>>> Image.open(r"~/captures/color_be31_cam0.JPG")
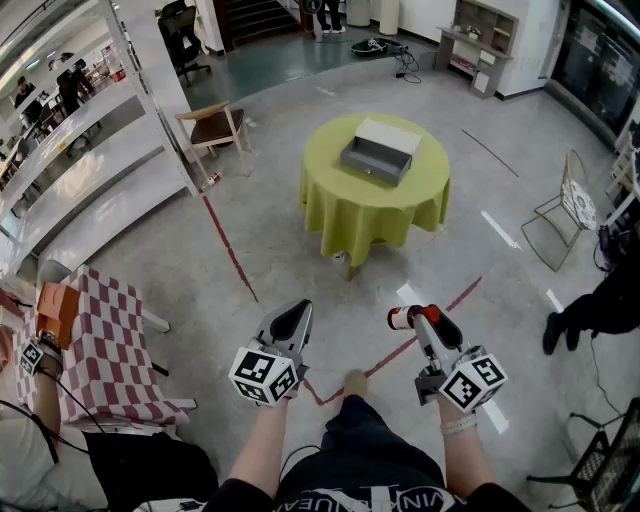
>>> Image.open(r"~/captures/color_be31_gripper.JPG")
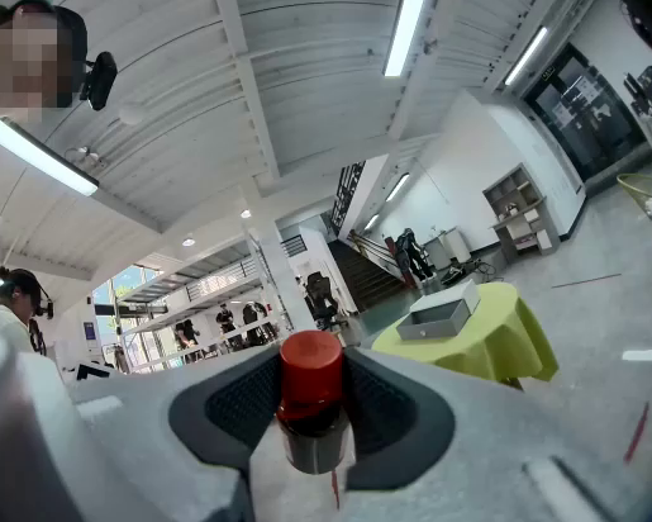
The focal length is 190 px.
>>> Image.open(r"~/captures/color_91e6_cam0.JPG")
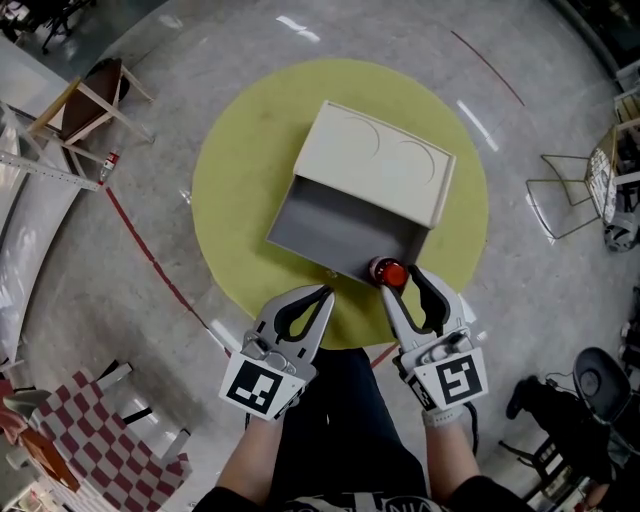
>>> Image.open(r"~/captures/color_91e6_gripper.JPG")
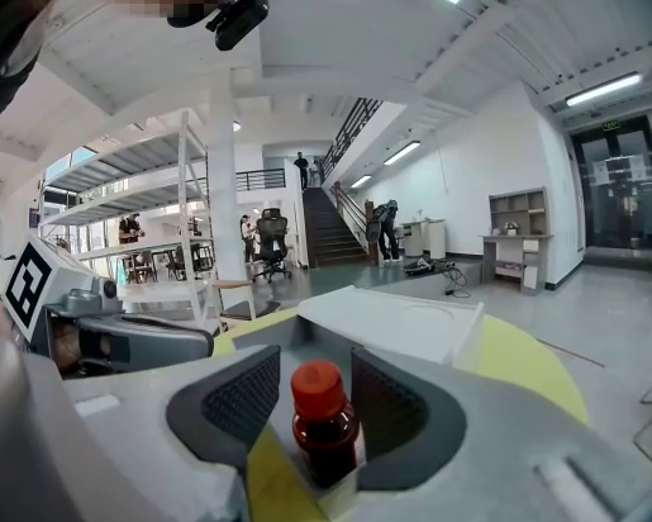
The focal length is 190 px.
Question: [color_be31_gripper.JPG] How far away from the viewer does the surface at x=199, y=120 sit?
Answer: 4.4 feet.

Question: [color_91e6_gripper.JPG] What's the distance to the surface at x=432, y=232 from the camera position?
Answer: 11.0 feet.

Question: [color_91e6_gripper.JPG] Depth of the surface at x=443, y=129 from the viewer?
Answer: 9.5 feet.

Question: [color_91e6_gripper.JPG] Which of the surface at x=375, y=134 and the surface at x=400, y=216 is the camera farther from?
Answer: The surface at x=400, y=216.

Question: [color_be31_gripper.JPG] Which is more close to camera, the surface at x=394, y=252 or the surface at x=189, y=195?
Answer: The surface at x=189, y=195.

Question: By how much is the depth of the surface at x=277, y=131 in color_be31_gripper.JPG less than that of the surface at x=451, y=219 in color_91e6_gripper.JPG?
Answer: 4.4 feet.

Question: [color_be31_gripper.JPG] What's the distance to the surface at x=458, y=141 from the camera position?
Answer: 9.1 feet.

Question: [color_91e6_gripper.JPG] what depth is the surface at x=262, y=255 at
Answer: 9.7 feet.

